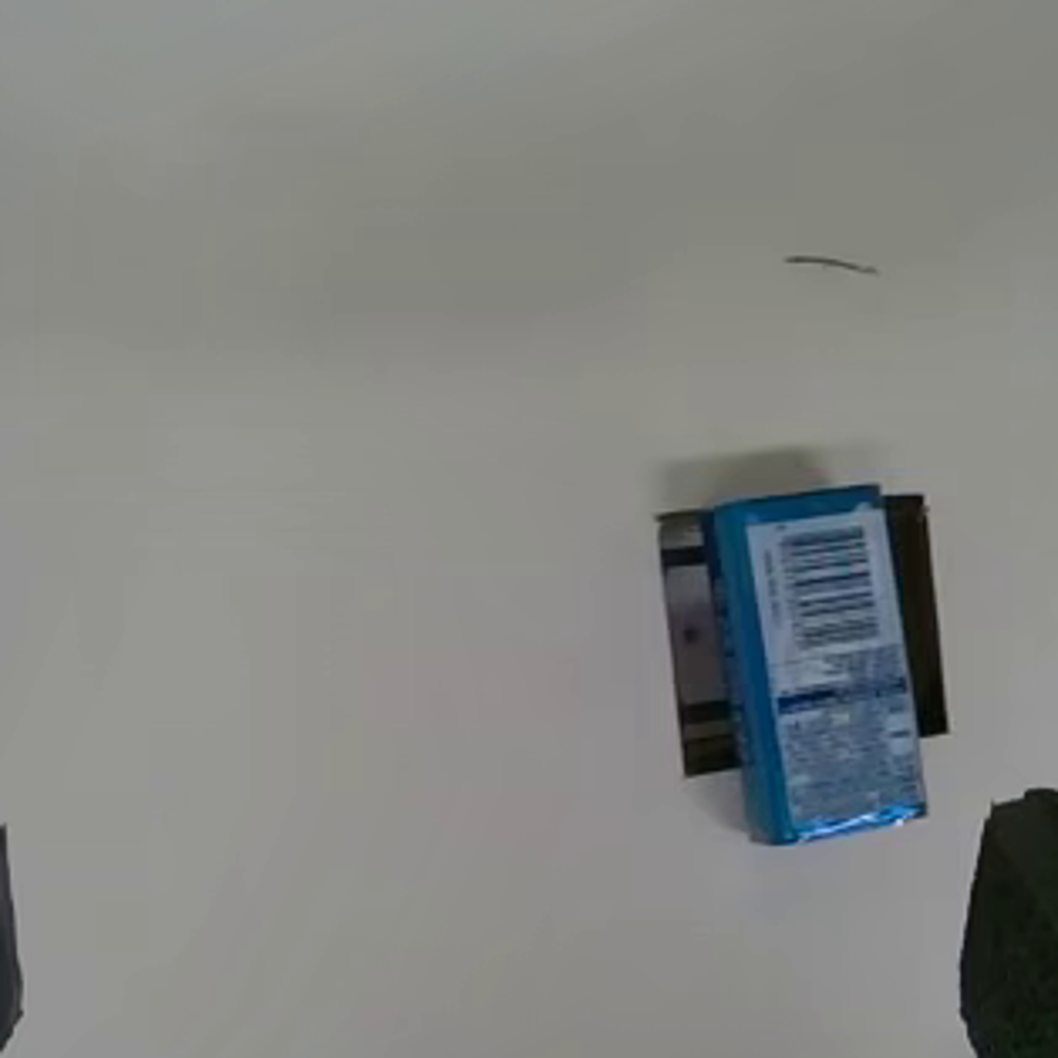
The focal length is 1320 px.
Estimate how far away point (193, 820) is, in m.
0.274
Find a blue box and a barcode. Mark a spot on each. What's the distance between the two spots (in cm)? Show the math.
Blue box: pixel (823, 705), depth ≈ 29.0 cm
Barcode: pixel (830, 594), depth ≈ 29.1 cm
Gap across the image ≈ 2.5 cm
Depth gap = 29.1 − 29.0 = 0.1 cm
Distance = √(gap across the image² + depth gap²) = √(2.5² + 0.1²) = 2.5 cm
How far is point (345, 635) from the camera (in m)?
0.282
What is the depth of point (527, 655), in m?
0.294
